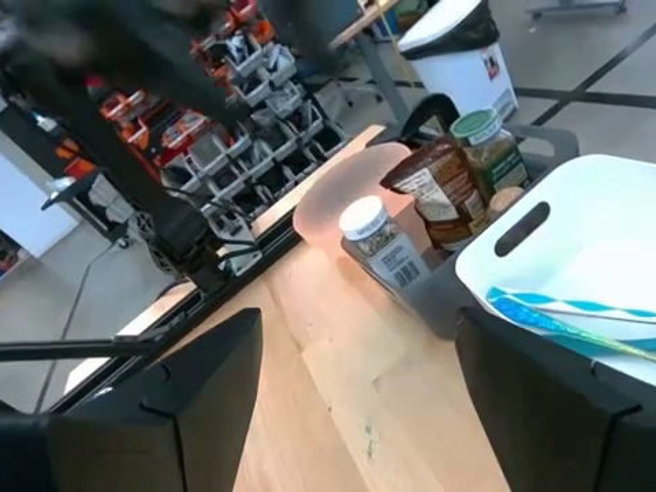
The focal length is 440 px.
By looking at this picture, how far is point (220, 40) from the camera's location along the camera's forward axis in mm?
2012

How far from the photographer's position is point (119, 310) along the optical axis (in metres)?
3.117

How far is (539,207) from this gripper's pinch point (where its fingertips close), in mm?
286

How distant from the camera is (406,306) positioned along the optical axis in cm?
40.5

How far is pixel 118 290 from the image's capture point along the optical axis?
11.299 feet

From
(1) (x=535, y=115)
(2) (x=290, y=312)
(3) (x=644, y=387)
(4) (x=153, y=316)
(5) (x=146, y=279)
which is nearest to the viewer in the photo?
(3) (x=644, y=387)

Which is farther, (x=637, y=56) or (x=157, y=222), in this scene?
(x=637, y=56)

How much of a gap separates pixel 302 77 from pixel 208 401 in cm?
230.2

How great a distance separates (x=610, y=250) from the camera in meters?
0.358

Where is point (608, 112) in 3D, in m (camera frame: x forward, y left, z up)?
(1.866, -1.169, 0.555)

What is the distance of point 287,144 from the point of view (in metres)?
2.256

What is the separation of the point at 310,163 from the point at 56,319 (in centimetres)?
274.9

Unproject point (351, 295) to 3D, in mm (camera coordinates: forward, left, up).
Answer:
(508, -27, -57)

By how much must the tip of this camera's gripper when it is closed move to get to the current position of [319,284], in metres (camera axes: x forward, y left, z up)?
(0.453, 0.019, -0.030)

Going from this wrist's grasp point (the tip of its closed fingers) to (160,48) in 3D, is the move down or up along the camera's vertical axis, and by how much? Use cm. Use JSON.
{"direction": "up", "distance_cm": 11.5}

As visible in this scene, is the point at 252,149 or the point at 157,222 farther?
the point at 252,149

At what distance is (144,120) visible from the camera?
2.111m

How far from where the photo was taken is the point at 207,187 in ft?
7.313

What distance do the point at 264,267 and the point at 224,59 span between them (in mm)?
1689

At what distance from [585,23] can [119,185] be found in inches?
112.53

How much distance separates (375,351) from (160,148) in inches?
81.52

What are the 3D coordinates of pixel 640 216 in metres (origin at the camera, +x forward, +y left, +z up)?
(0.325, -0.226, 0.021)

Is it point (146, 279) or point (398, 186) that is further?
point (146, 279)

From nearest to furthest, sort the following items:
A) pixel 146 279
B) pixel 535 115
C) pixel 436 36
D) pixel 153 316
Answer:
pixel 153 316 → pixel 436 36 → pixel 535 115 → pixel 146 279

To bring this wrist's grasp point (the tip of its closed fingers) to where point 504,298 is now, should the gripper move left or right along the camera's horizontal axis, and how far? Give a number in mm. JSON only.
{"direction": "right", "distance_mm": 120}

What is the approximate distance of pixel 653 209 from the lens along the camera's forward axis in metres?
0.311

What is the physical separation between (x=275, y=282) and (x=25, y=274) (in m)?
5.521
